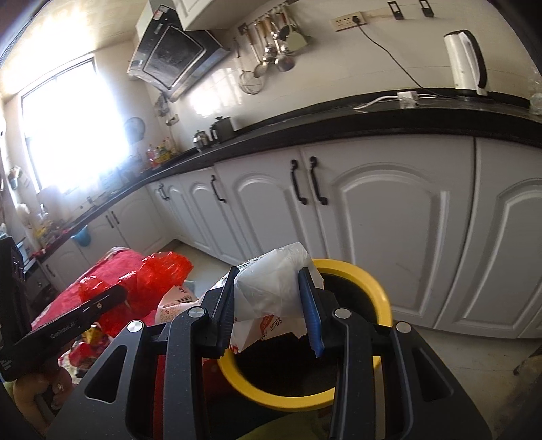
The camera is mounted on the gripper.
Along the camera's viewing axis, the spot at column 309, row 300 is 89 millimeters out.
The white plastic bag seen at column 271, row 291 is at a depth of 111 millimeters.
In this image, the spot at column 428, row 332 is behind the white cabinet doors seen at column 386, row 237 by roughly 76 millimeters.
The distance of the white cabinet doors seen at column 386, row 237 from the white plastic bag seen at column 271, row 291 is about 439 millimeters.
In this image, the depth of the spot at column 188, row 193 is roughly 1045 millimeters.
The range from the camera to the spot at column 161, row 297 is 187 millimeters.
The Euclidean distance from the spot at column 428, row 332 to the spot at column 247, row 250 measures 869 millimeters.
